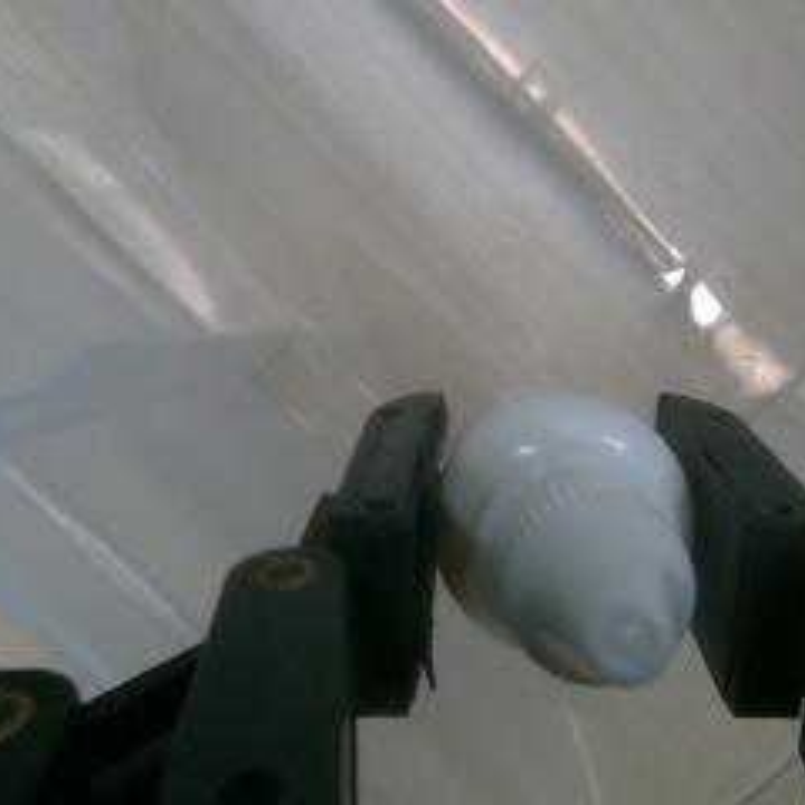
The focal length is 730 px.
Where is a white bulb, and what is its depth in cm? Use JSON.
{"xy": [571, 561], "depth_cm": 7.0}
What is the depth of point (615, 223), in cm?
17.1
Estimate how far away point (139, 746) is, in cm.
6.3
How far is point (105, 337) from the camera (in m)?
0.175
